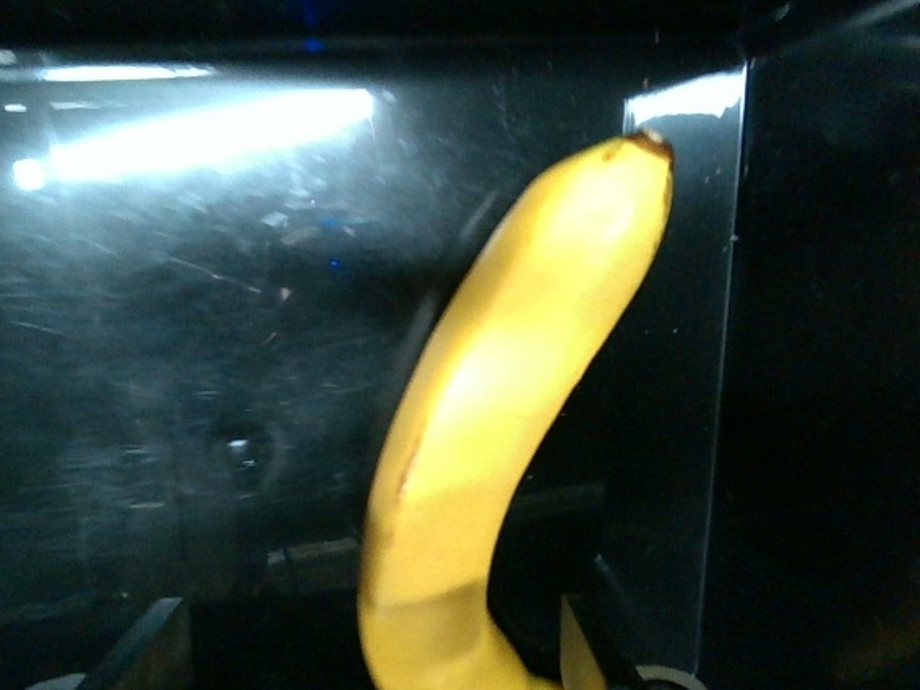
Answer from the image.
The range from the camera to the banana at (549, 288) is 15.0 cm.
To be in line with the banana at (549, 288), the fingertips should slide 4.1 cm right.
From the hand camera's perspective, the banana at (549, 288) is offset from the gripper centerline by 8.3 cm up.
